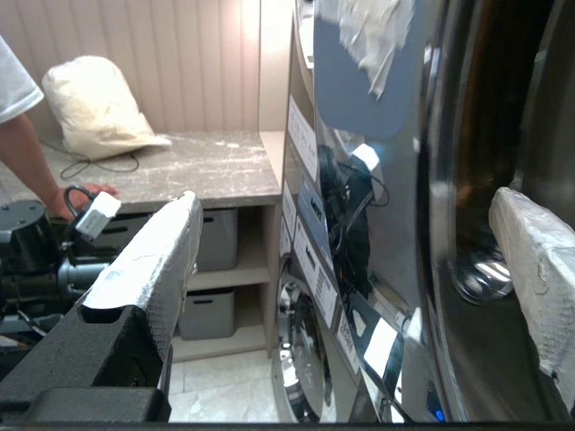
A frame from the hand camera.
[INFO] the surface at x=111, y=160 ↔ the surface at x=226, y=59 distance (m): 0.6
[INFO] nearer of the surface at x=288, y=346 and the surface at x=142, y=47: surface at x=288, y=346
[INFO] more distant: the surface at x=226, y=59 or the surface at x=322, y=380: surface at x=226, y=59
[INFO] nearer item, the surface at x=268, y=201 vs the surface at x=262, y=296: surface at x=268, y=201
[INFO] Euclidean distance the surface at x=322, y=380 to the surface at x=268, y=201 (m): 0.6
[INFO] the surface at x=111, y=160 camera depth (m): 1.4
